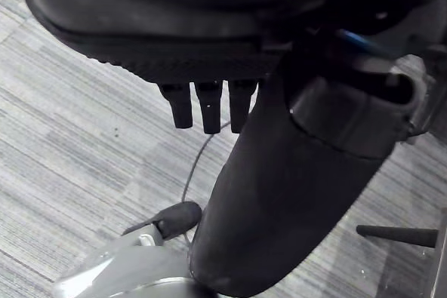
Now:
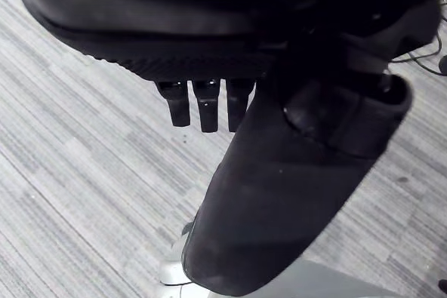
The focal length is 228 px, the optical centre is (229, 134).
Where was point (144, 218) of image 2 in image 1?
[80, 222]
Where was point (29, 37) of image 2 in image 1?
out of view
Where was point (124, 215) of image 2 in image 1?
[56, 223]
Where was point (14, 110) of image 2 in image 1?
out of view
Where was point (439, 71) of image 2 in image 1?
hidden
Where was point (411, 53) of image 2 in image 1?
hidden
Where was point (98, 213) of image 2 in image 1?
[23, 226]
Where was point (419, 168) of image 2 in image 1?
hidden
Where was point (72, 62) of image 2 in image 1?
out of view
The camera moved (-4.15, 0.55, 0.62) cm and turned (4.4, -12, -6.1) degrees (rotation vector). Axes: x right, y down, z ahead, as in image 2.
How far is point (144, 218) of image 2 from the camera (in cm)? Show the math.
Same point in image 1: (80, 222)
Lens distortion: small
Corrected for the turn = (80, 222) rotated by (-4.4, 12, 6.1) degrees = (129, 219)
Shift in x = 129 − 144 = -15 px
Pixels from centre = 129 − 229 = -100 px
Depth = (focal length × move right − pixels from centre × move ahead) / shift = (228 × (-4.15) − (-100) × 0.62) / (-15) = (-946.2 − (-62)) / (-15) = -884.2 / (-15) = 58.9 cm
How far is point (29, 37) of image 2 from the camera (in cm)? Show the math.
Same point in image 1: out of view, so can't triangulate
Depth ≈ 77.5 cm
